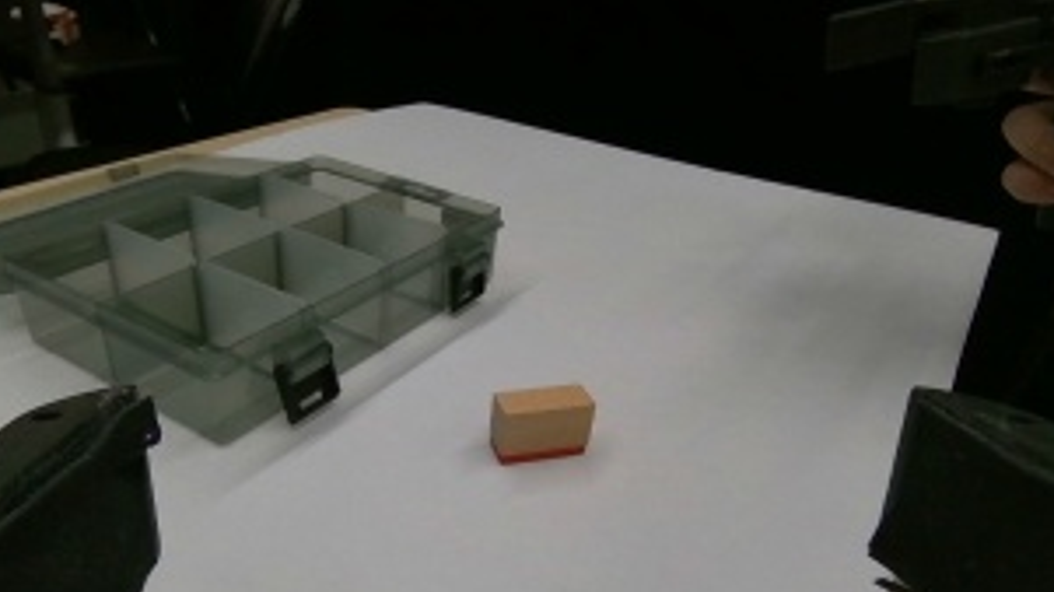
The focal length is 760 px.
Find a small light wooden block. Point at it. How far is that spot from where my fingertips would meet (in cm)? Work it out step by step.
Where the fingertips would meet: at (537, 427), depth ≈ 11.2 cm
Small light wooden block: at (544, 415), depth ≈ 28.1 cm
Forward = object depth - fingertip depth = 28.1 - 11.2 = 16.9 cm
Right of the fingertips ≈ 1.8 cm
Down from the fingertips ≈ -0.2 cm
Total distance = √(forward² + right² + down²) = √(16.9² + 1.8² + (-0.2)²) = 17.0 cm
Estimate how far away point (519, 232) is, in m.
0.486
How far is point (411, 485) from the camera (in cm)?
27.8
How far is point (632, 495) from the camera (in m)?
0.282
